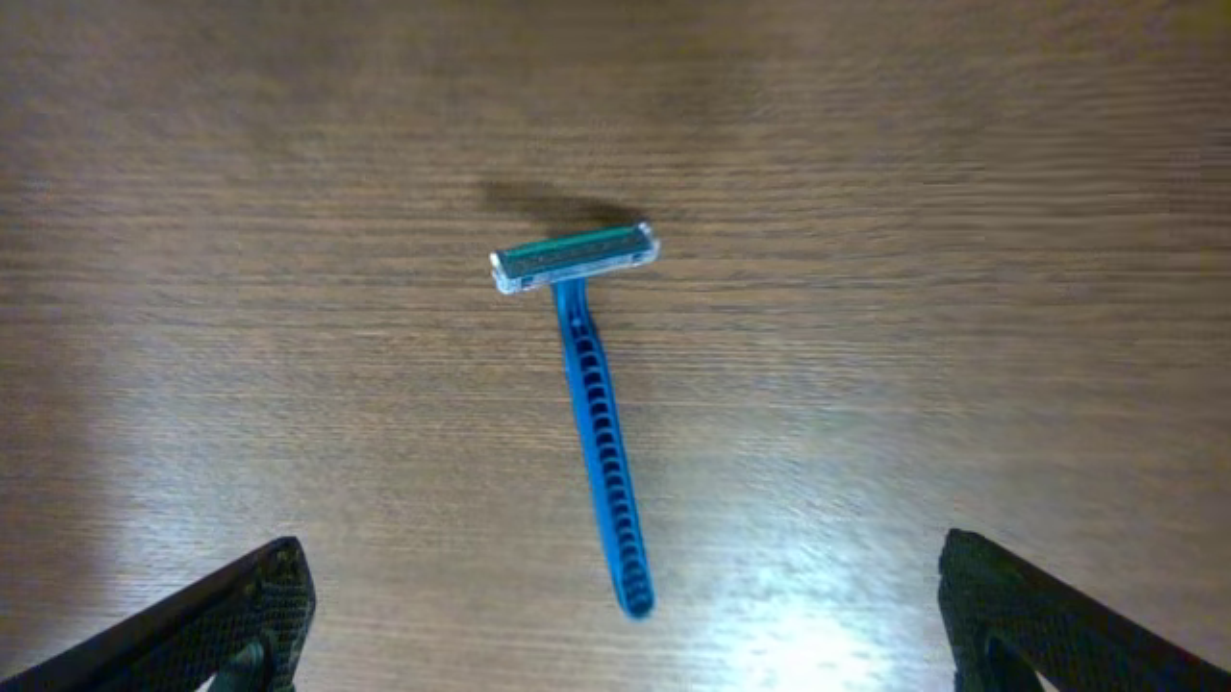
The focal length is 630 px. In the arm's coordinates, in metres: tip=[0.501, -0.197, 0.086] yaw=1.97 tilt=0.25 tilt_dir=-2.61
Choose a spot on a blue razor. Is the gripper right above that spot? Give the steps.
Blue razor: pixel (562, 260)
Where the gripper would land: (622, 411)
Offset right in the picture ≈ -0.015 m
Offset up in the picture ≈ 0.043 m
Picture right, in the arm's axes = (cos(yaw), sin(yaw)) = (cos(1.97), sin(1.97)) = (-0.389, 0.921)
Picture up, in the arm's axes = (-sin(yaw), cos(yaw)) = (-0.921, -0.389)
Move = offset right × picture right + offset up × picture up = -0.015 × (-0.389, 0.921) + 0.043 × (-0.921, -0.389) = (-0.034, -0.031) m
New position = tip + move = (0.501, -0.197) + (-0.034, -0.031) = (0.467, -0.228) m
Distance to move = √((-0.034)² + (-0.031)²) = 0.046 m
Lined up (within 0.02 m)? 0.046 ≥ 0.02, so no
